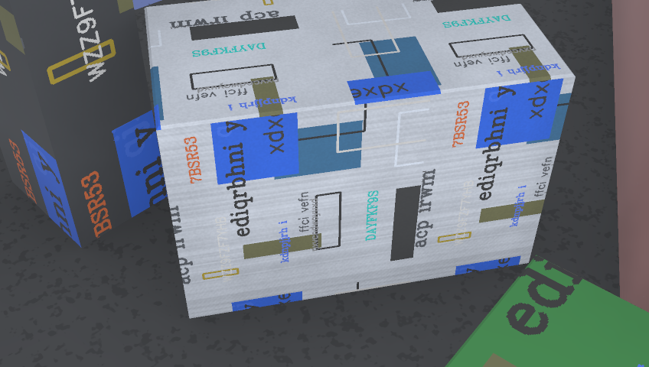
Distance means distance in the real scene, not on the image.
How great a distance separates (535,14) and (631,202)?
0.511ft

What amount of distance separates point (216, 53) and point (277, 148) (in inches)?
1.41

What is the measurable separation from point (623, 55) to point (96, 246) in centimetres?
23.2

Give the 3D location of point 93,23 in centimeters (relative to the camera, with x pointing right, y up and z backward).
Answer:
(-7.0, 4.8, -24.9)

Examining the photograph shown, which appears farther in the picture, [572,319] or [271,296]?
[271,296]

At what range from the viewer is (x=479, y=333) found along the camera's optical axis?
19.8 centimetres

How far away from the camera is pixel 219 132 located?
0.220m

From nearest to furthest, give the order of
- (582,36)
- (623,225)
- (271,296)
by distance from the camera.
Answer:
(271,296) < (623,225) < (582,36)

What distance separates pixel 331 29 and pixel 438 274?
91 mm

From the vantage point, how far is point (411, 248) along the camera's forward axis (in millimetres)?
269

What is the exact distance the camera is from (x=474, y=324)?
0.880 ft

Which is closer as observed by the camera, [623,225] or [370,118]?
[370,118]

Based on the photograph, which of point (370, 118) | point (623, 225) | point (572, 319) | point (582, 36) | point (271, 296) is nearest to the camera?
point (572, 319)

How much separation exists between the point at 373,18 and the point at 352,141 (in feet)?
0.150

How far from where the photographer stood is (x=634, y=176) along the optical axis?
0.287 meters

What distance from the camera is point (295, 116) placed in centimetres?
22.2

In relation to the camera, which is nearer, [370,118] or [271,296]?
[370,118]

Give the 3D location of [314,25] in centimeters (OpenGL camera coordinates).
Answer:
(-0.3, 4.8, -25.2)

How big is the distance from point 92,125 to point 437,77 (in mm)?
114

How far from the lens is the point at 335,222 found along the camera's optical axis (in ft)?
0.830

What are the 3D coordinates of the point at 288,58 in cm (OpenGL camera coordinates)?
(-1.0, 3.6, -23.9)

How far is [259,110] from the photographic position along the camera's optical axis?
0.221 m

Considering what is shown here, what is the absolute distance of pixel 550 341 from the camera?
7.72 inches
